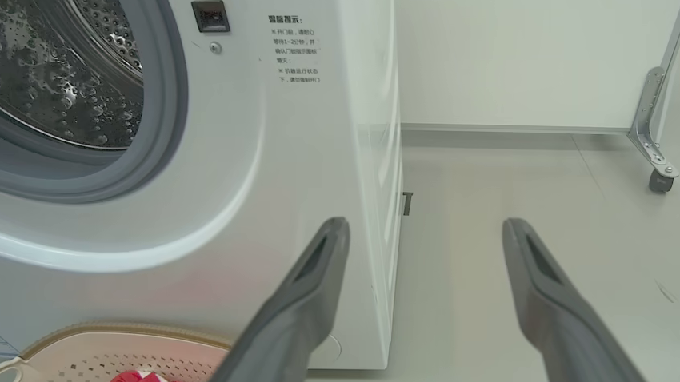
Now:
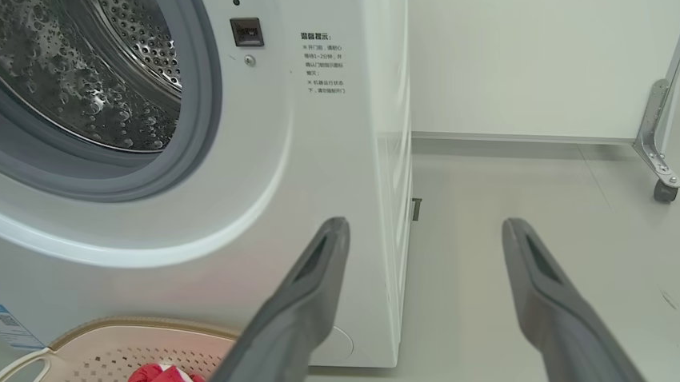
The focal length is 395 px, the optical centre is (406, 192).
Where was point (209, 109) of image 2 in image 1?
[175, 102]
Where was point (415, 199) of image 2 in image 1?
[406, 193]
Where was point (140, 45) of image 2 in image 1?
[114, 36]
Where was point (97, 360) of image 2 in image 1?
[72, 369]
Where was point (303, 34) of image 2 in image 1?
[271, 17]
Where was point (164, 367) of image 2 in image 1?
[143, 374]
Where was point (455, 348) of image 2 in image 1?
[448, 347]
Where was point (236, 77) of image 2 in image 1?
[201, 66]
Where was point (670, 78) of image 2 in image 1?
[665, 66]
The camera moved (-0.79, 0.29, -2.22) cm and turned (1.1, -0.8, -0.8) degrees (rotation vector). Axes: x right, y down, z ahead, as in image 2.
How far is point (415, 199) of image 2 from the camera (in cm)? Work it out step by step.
Match in image 1: (406, 193)
Lens distortion: small
Without the rotation = (406, 193) rotated by (-1.1, 0.8, 0.8) degrees = (411, 201)
Parallax in x = 411 - 415 = -4 px, too small to triangulate
Depth by eye: about 86.7 cm
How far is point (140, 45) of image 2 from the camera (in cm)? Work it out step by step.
Match in image 1: (114, 36)
Lens distortion: too large to triangulate
Depth by eye: about 62.4 cm
